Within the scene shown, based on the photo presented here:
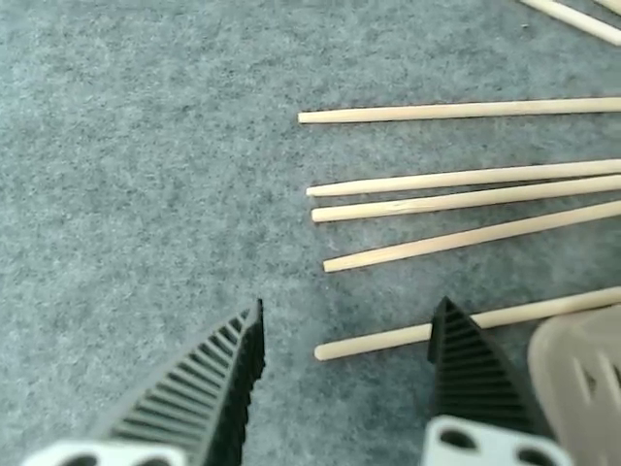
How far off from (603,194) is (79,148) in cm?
19.8

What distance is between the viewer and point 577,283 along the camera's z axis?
156mm

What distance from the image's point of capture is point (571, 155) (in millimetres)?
166

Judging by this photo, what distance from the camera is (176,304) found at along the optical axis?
0.502 ft

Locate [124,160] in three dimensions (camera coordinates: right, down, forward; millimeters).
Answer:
(-67, -26, 168)

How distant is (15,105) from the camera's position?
6.89 inches

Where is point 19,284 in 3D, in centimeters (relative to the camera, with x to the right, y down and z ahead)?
(-9.9, 2.0, 15.6)

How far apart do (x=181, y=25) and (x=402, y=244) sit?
0.413ft

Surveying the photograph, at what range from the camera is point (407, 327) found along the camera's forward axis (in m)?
0.152

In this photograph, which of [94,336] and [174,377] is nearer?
[174,377]

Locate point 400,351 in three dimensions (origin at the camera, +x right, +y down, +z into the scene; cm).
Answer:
(3.4, 4.2, 15.0)

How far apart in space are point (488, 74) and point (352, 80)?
0.053 metres

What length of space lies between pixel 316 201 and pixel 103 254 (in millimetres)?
79

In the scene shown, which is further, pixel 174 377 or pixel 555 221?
pixel 555 221

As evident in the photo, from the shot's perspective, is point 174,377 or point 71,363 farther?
point 71,363

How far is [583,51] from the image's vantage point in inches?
6.89

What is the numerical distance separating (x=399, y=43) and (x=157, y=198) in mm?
112

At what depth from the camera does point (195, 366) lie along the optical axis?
0.096m

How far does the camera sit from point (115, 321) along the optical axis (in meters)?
0.152

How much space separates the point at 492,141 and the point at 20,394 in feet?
0.614

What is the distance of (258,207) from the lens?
16.2 centimetres
